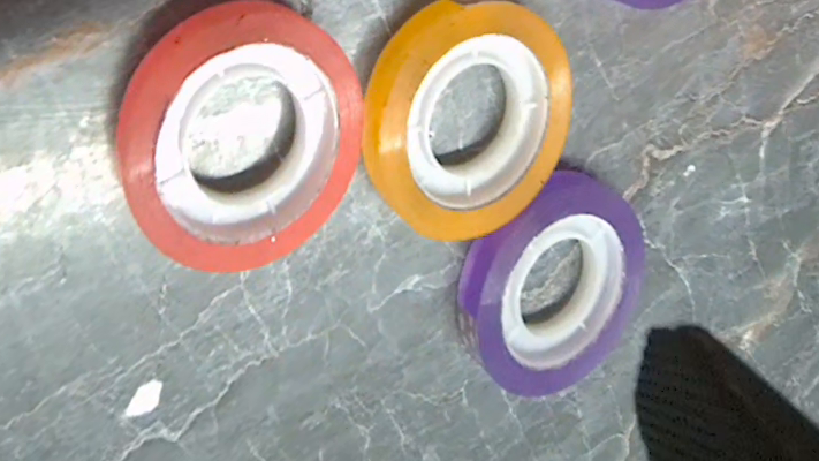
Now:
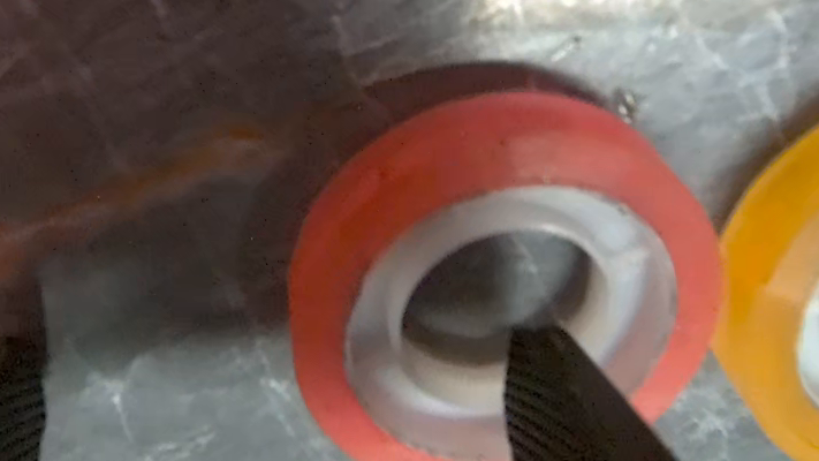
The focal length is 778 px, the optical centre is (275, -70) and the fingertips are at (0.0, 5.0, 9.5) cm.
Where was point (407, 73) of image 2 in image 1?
out of view
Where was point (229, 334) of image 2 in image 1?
[75, 179]
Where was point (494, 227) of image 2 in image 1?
[242, 82]
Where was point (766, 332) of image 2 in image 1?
[391, 148]
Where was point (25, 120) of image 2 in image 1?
out of view
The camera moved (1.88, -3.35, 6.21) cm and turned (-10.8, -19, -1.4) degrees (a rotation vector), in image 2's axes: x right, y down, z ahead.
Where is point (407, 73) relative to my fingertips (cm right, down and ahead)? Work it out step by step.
Same point in image 1: out of view, so can't triangulate
Depth: about 8.9 cm
Right of the camera = (x - centre x) * depth / focal length = (407 - 275) * 8.9 / 778 = 1.5 cm
Down from the camera = (y - centre y) * depth / focal length = (73 - (-70)) * 8.9 / 778 = 1.6 cm
From the fingertips = (right, down, depth) - fingertips = (1.5, 1.6, 8.9) - (0.0, 5.0, 9.5) = (1.5, -3.4, -0.6) cm
If I closed now, would that point be between the fingertips? no
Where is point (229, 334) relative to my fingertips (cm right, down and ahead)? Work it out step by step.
Same point in image 1: (75, 179)
Lens distortion: small
Corrected for the turn = (75, 179) rotated by (10.8, 19, 1.4) degrees = (337, 17)
Disparity in y = 17 - 334 = -317 px
Pixels from centre = 17 - (-70) = 87 px
Depth = (focal length * move down - pixels from centre * move ahead) / disparity = (778 * (-3.35) - 87 * 6.21) / (-317) = (-2606.3 - 540.27) / (-317) = -3146.57 / (-317) = 9.9 cm
Right of the camera: about -0.6 cm
Down from the camera: about 4.9 cm
From the fingertips = (right, down, depth) - fingertips = (-0.6, 4.9, 9.9) - (0.0, 5.0, 9.5) = (-0.6, -0.1, 0.4) cm
If I closed now, would that point be between the fingertips? yes
